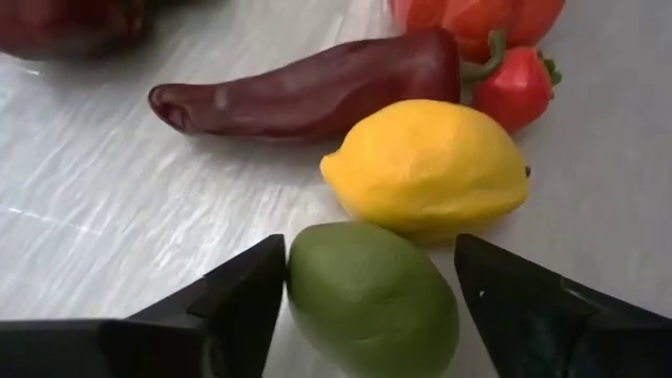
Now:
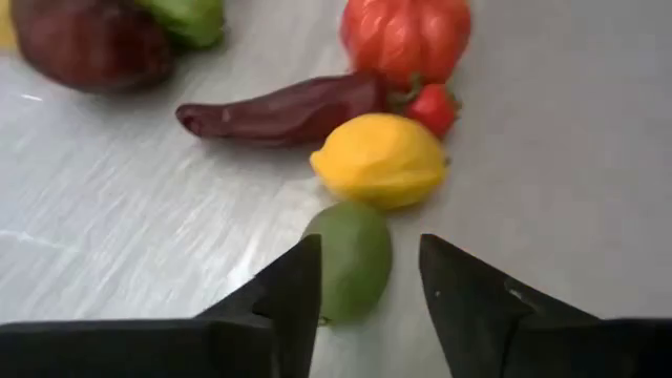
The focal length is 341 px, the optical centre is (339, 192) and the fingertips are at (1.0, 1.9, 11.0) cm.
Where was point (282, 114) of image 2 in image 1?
[303, 98]
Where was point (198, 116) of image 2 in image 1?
[182, 101]
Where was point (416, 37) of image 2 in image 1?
out of view
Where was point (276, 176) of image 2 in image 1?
[293, 181]
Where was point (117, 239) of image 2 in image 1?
[73, 266]
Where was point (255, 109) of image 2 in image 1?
[264, 90]
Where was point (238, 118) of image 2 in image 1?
[239, 103]
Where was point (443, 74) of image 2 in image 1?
[536, 32]
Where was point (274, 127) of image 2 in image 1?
[290, 116]
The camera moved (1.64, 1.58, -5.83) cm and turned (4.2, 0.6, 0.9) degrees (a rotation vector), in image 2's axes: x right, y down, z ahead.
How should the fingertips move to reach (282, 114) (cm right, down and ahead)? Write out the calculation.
Match in image 1: (303, 98)
Lens distortion: small
Without the rotation = (303, 98) rotated by (-4.2, -0.6, -0.9) degrees = (299, 125)
Disparity in x = 299 - 282 = 17 px
Pixels from centre = 299 - 339 = -40 px
Depth = (focal length * move right - pixels from centre * move ahead) / disparity = (341 * 1.64 - (-40) * (-5.83)) / 17 = (559.24 - 233.2) / 17 = 326.04 / 17 = 19.2 cm
Right of the camera = (x - centre x) * depth / focal length = (282 - 339) * 19.2 / 341 = -3.2 cm
Down from the camera = (y - centre y) * depth / focal length = (114 - 192) * 19.2 / 341 = -4.4 cm
From the fingertips = (right, down, depth) - fingertips = (-3.2, -4.4, 19.2) - (1.0, 1.9, 11.0) = (-4.2, -6.3, 8.2) cm
Is that point where the fingertips would close? no
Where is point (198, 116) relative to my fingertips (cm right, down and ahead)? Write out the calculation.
Match in image 1: (182, 101)
Lens distortion: small
Without the rotation = (182, 101) rotated by (-4.2, -0.6, -0.9) degrees = (179, 129)
Disparity in x = 179 - 198 = -19 px
Pixels from centre = 179 - 339 = -160 px
Depth = (focal length * move right - pixels from centre * move ahead) / disparity = (341 * 1.64 - (-160) * (-5.83)) / (-19) = (559.24 - 932.8) / (-19) = -373.56 / (-19) = 19.7 cm
Right of the camera = (x - centre x) * depth / focal length = (198 - 339) * 19.7 / 341 = -8.1 cm
Down from the camera = (y - centre y) * depth / focal length = (116 - 192) * 19.7 / 341 = -4.4 cm
From the fingertips = (right, down, depth) - fingertips = (-8.1, -4.4, 19.7) - (1.0, 1.9, 11.0) = (-9.1, -6.3, 8.7) cm
Is that point where the fingertips would close? no
